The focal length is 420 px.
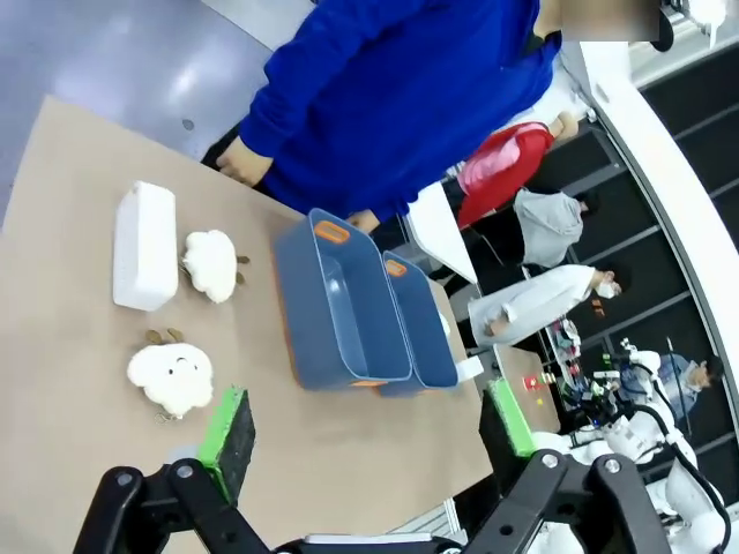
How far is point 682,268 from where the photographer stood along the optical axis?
139.88 inches

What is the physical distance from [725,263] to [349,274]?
4.303m

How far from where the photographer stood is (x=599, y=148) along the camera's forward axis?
4.634m

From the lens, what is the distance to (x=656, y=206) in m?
3.851

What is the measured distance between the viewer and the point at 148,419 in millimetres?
380

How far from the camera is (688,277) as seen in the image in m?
3.498

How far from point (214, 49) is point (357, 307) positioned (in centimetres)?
213.0

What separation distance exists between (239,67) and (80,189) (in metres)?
2.261

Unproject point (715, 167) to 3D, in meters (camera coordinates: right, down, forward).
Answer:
(3.659, -1.421, 3.289)

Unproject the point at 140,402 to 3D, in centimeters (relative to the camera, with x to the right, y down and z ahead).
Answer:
(-24.9, 10.8, 38.0)

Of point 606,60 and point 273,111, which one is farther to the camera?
point 606,60

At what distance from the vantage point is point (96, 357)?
14.05 inches

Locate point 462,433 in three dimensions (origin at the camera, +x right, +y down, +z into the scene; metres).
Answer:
(0.210, 0.333, 0.980)

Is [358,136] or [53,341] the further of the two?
[358,136]

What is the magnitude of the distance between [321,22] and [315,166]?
304 millimetres

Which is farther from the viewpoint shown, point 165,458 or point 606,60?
point 606,60

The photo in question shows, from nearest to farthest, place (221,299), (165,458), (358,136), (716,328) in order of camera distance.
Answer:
(165,458), (221,299), (358,136), (716,328)

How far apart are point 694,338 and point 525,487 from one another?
4654mm

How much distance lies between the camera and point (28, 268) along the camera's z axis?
319 mm

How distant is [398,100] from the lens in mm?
645

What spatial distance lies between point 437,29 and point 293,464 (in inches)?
26.18

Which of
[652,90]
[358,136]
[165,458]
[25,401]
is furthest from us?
[652,90]

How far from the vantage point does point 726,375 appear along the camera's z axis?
2983 millimetres
